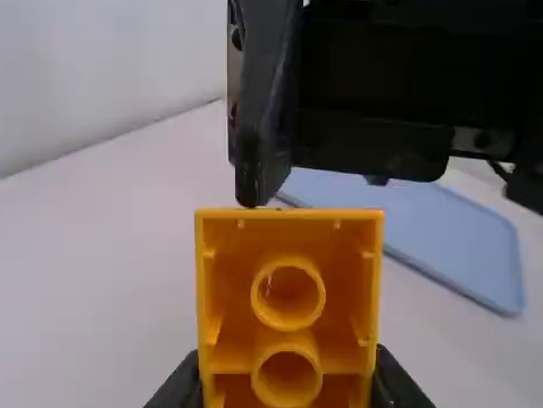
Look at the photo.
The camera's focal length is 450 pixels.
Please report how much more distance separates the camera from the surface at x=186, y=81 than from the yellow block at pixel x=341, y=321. 61.5cm
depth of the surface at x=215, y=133 68.0cm
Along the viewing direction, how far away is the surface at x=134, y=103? 60.9cm
